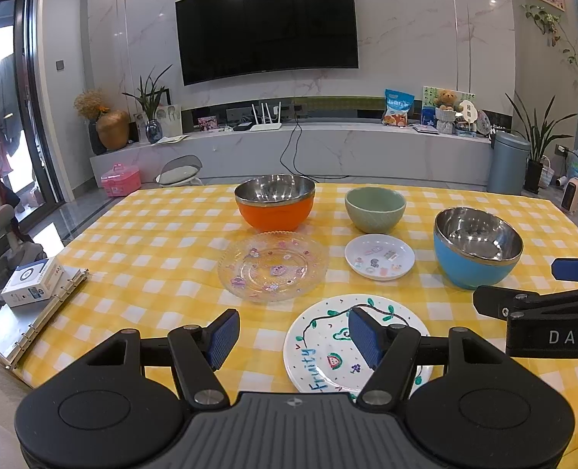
Which has the lower depth value, the point at (177, 182) or the point at (222, 370)? The point at (222, 370).
Which has the lower depth value, the point at (367, 235) or the point at (380, 41)? The point at (367, 235).
Which has the lower depth value, the point at (426, 131) or the point at (107, 397)? The point at (107, 397).
Please report the distance between the lens and the point at (470, 31). Give it in m. Around 1.22 m.
Tell me the distance between the point at (107, 397) and the point at (222, 370). Give it in m. Around 0.22 m.
